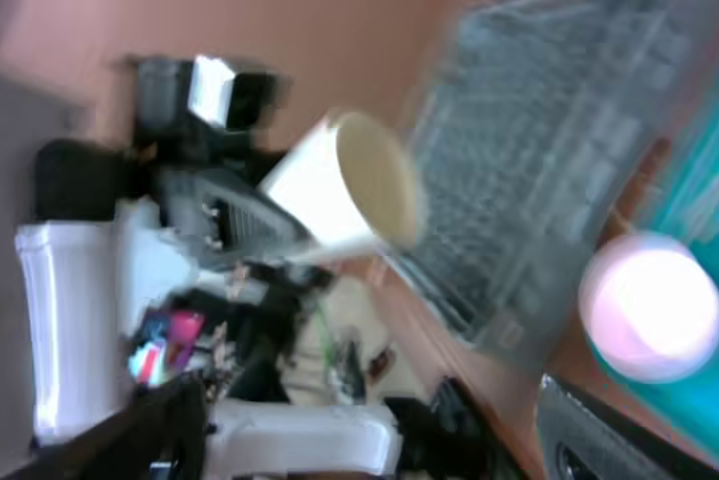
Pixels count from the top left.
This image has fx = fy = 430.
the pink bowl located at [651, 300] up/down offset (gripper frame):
down by 16 centimetres
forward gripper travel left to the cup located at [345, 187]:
13 centimetres
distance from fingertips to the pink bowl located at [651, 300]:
42 centimetres
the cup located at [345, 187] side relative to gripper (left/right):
left
